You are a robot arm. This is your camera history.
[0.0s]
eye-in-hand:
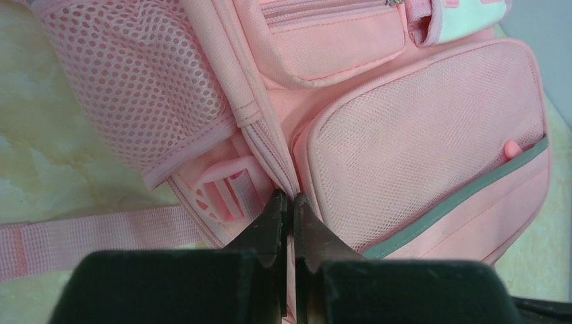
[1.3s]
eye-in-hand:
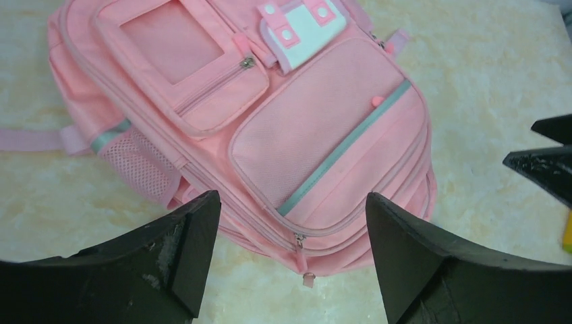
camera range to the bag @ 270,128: 292 mm
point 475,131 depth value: 504 mm
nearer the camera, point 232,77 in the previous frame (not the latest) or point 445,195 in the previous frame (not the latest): Point 232,77 in the previous frame (not the latest)
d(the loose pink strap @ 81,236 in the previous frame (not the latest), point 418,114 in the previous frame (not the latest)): 204 mm
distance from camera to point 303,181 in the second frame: 291 mm
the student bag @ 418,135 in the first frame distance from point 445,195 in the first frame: 46 mm
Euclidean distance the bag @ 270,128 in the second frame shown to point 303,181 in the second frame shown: 63 mm
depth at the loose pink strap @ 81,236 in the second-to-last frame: 157 mm
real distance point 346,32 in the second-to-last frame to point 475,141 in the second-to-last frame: 127 mm
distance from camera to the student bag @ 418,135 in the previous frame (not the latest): 176 mm
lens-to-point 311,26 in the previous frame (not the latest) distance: 134 mm
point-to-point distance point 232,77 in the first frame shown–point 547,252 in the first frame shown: 705 mm
